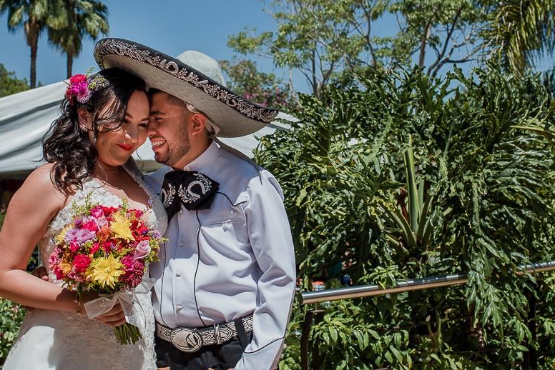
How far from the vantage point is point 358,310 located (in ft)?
9.40

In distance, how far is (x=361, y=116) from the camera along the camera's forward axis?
3063mm

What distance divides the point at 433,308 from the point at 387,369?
359 mm

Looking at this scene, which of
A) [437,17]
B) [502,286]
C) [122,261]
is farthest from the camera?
[437,17]

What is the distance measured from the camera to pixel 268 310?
73.8 inches

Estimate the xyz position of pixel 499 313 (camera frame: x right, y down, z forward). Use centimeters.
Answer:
(87, 50, 266)

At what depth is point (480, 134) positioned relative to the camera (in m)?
2.82

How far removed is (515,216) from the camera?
2702mm

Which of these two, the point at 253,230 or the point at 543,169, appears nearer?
the point at 253,230

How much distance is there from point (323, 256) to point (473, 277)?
0.63 meters

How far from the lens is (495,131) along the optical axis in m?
2.78

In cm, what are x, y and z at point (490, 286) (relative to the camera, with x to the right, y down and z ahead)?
(84, 40, 266)

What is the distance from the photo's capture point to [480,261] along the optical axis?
2.66 metres

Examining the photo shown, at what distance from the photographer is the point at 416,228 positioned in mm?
2932

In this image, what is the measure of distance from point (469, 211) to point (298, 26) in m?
16.1

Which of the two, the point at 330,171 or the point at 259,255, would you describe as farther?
the point at 330,171

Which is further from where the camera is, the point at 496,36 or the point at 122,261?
the point at 496,36

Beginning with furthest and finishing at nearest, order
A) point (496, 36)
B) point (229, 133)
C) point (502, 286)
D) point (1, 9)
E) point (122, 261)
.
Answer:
point (1, 9) > point (496, 36) > point (502, 286) > point (229, 133) > point (122, 261)

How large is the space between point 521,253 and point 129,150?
170 cm

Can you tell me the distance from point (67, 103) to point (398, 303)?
5.39 ft

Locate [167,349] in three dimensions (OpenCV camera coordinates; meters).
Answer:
(-0.32, 0.48, 1.98)

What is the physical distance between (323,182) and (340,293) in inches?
23.6

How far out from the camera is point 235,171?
2.02m
